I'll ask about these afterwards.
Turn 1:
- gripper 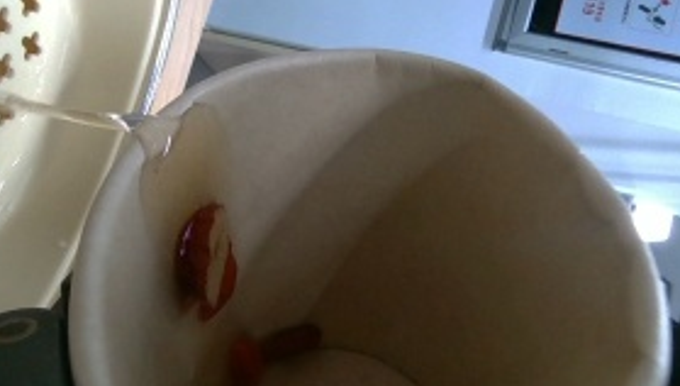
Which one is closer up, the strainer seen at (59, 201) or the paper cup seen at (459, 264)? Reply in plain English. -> The paper cup, by the look of it.
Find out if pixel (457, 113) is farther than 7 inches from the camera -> No
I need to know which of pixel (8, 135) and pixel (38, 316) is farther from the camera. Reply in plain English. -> Pixel (8, 135) is more distant.
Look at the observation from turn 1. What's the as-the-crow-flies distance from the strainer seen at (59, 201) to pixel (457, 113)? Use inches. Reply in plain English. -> They're about 4.2 inches apart.
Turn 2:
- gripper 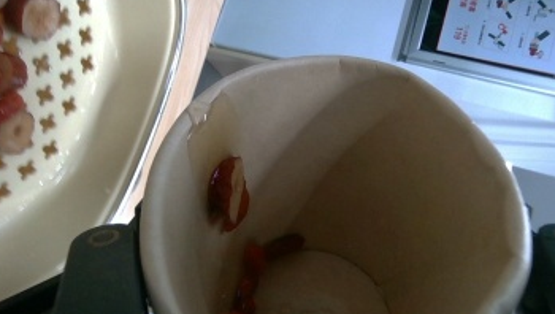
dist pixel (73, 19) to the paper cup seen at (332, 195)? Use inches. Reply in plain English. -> Best guess: 4.6 inches.
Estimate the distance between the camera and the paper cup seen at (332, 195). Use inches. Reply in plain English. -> Around 5.2 inches.
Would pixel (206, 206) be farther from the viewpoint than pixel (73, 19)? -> No
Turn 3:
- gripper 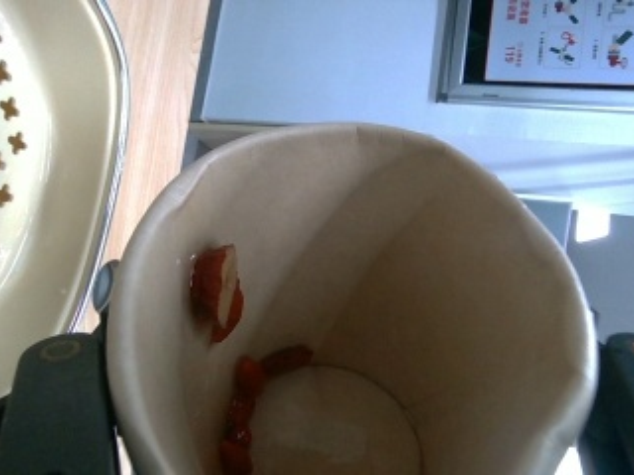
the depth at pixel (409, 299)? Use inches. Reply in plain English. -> 4.6 inches from the camera.
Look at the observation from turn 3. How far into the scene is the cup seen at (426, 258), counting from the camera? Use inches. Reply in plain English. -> Close to 4.2 inches.
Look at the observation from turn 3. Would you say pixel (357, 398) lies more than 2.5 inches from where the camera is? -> Yes
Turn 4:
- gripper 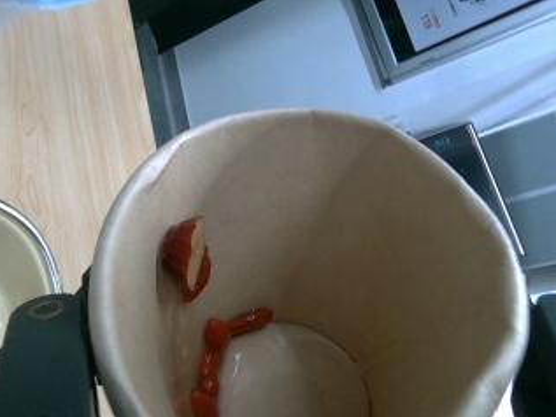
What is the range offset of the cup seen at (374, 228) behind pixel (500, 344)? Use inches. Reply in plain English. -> About 1.7 inches.
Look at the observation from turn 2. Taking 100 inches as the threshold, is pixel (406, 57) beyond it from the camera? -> No
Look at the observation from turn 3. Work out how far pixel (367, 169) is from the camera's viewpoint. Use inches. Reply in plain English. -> Maybe 3.8 inches.
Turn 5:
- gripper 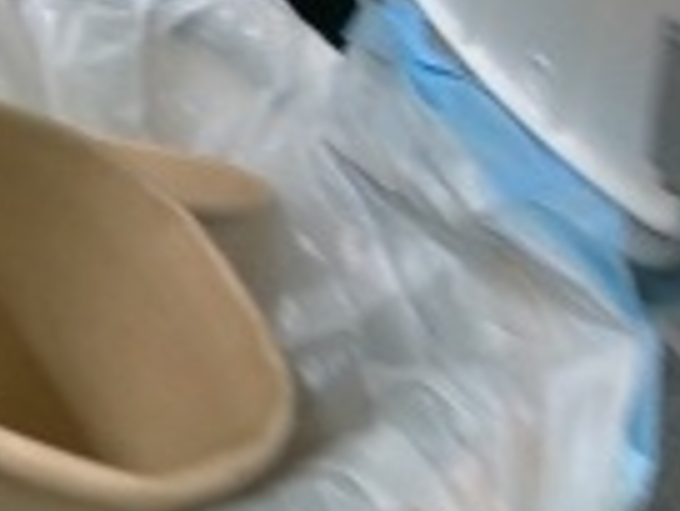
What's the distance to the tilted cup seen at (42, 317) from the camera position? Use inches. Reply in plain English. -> About 7.5 inches from the camera.
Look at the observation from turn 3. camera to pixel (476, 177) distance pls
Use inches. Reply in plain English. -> 3.6 inches from the camera.
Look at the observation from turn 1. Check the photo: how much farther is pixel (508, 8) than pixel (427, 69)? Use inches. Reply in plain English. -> It's 52.6 inches farther away.
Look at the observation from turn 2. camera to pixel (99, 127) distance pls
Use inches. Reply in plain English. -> 5.9 inches or so.
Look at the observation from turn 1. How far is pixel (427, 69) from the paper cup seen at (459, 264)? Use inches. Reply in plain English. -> Somewhere around 1.6 inches.
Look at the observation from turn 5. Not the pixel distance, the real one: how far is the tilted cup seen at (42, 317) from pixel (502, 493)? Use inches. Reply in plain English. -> roughly 3.3 inches
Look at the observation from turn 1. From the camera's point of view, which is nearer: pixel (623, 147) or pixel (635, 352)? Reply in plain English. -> That's pixel (635, 352).
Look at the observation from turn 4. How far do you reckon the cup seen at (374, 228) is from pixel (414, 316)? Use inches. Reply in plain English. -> Around 1.0 inches.
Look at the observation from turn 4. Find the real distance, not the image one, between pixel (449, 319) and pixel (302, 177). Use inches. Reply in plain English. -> The distance is about 2.0 inches.
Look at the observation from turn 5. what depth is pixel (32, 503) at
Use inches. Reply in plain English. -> The depth is 5.0 inches.
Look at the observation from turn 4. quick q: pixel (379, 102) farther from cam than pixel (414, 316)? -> Yes
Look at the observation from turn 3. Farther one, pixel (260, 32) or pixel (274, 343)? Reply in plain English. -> It would be pixel (260, 32).
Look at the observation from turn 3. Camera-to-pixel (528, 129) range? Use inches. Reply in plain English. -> I'd estimate 53.8 inches.
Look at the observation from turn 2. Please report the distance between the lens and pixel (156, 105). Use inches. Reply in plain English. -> I'd say 6.0 inches.
